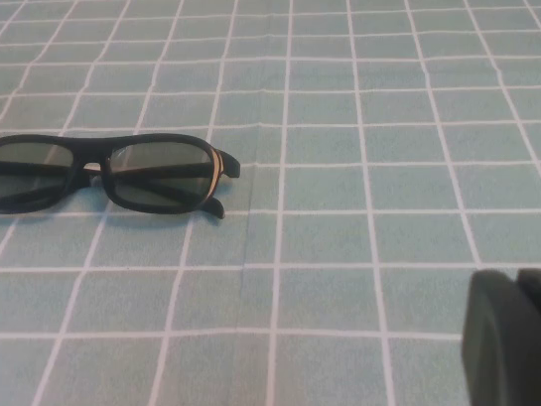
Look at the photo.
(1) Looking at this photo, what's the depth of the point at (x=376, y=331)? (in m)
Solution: Approx. 0.290 metres.
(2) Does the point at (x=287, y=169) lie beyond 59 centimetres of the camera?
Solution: No.
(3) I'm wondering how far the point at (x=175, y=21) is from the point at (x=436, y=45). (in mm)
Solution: Approx. 238 millimetres.
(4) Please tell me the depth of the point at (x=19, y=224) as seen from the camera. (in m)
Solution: Approx. 0.367 metres.
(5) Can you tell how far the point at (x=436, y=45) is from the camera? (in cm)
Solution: Approx. 49.7 centimetres.
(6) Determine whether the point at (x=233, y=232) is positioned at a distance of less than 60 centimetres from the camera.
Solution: Yes.
